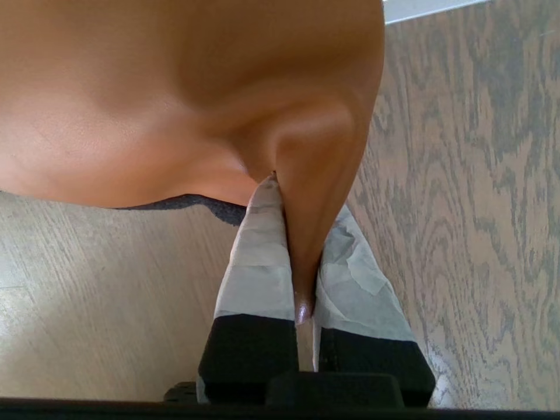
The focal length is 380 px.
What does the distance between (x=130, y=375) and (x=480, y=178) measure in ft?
1.61

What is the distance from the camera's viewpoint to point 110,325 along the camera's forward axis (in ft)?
1.55

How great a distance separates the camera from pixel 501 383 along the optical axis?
39.5cm

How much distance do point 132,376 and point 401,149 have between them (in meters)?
0.46

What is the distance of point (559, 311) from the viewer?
13.84 inches

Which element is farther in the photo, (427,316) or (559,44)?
(427,316)

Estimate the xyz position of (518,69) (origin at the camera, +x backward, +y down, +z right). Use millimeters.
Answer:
(-282, -103, 173)

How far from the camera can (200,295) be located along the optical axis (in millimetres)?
426

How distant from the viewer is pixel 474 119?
0.30m

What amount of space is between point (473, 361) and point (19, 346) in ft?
1.99

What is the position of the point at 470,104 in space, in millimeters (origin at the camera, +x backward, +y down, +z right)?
(-297, -82, 147)

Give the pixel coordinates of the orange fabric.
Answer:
(147, 99)

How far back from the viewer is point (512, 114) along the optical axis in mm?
294

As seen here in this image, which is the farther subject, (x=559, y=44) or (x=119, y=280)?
(x=119, y=280)

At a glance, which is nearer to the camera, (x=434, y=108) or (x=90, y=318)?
(x=434, y=108)

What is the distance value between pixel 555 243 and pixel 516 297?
61 mm

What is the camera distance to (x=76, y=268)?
1.467 ft

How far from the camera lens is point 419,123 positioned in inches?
12.21
